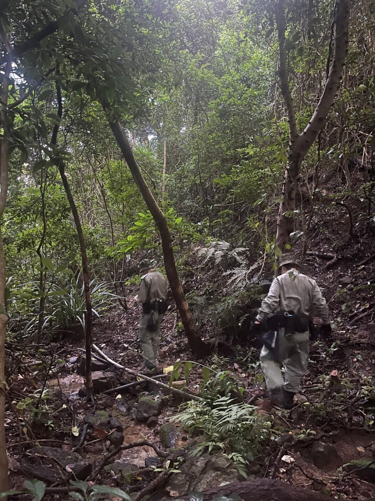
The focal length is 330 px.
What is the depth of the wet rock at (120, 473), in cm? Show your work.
Edges: (107, 465), (131, 482)
Actual size ≈ 25.7 cm
Apparent size = sqrt((131 - 107)^2 + (482 - 465)^2) = 29 px
Distance from the camera = focal length * actual size / apparent size = 330 * 25.7 / 29 = 292.4 cm
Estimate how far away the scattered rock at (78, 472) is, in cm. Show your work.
Edges: (65, 469), (92, 469)
Actual size ≈ 22.5 cm
Apparent size = 92 - 65 = 27 px
Distance from the camera = focal length * actual size / apparent size = 330 * 22.5 / 27 = 275.0 cm
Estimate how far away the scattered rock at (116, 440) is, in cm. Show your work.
Edges: (116, 431), (116, 448)
Actual size ≈ 17.7 cm
Apparent size = 448 - 431 = 17 px
Distance from the camera = focal length * actual size / apparent size = 330 * 17.7 / 17 = 343.6 cm
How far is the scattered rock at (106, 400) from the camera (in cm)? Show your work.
Edges: (96, 401), (114, 401)
Actual size ≈ 24.4 cm
Apparent size = 114 - 96 = 18 px
Distance from the camera = focal length * actual size / apparent size = 330 * 24.4 / 18 = 447.3 cm
